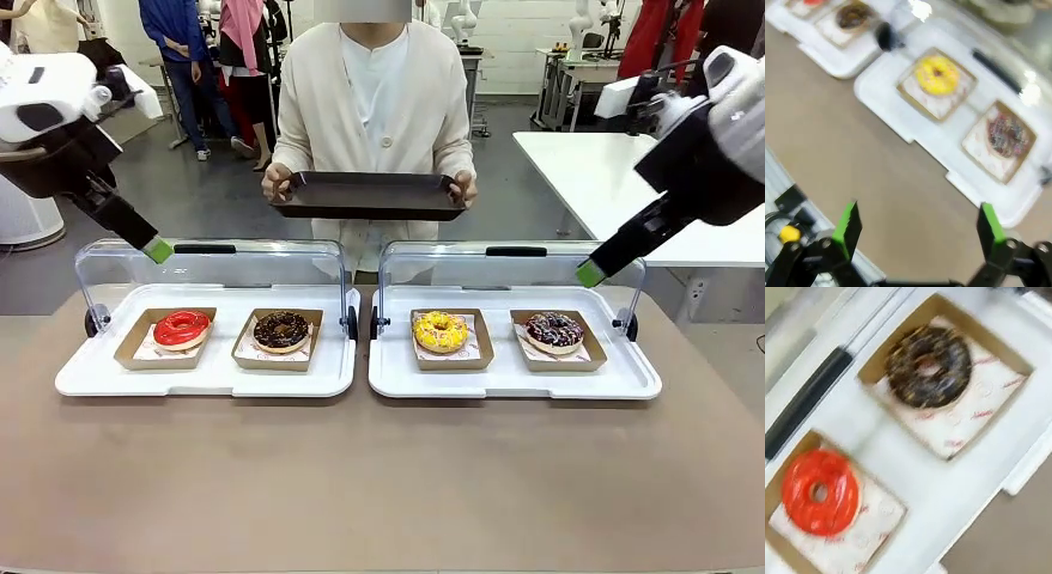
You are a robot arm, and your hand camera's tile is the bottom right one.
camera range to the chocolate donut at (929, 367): 17in.
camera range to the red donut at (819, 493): 17in.
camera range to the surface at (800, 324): 12in.
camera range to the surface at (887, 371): 18in.
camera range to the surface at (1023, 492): 17in.
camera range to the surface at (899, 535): 17in.
